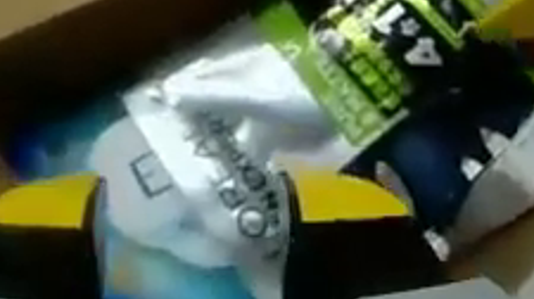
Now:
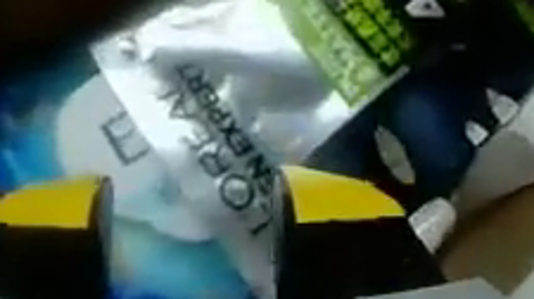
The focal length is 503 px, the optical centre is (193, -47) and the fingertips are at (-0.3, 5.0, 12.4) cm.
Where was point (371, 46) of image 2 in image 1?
[373, 92]
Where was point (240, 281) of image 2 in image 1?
out of view
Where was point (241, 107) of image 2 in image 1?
[257, 148]
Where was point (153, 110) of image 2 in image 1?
[178, 150]
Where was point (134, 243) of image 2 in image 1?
[153, 269]
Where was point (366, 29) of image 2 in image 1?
[369, 78]
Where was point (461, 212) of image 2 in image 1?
[454, 244]
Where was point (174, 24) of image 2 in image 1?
[198, 75]
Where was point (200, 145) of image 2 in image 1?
[220, 182]
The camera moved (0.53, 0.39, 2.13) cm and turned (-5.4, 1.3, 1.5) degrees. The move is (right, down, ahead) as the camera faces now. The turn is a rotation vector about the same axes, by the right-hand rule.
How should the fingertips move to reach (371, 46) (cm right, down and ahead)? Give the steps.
Same point in image 1: (373, 92)
Lens distortion: too large to triangulate
Depth ≈ 17.3 cm
Right of the camera ≈ 6.5 cm
Down from the camera ≈ 3.4 cm
From the fingertips = (right, down, depth) − fingertips = (6.5, 3.4, 17.3) − (-0.3, 5.0, 12.4) = (6.8, -1.6, 4.9) cm
Between the fingers? no
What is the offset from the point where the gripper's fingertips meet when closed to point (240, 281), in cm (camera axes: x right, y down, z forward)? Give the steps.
Same point in image 1: out of view, so can't triangulate
Depth ≈ 13.8 cm
Right of the camera ≈ 1.5 cm
Down from the camera ≈ 10.7 cm
From the fingertips = (right, down, depth) − fingertips = (1.5, 10.7, 13.8) − (-0.3, 5.0, 12.4) = (1.8, 5.7, 1.4) cm
Between the fingers? no
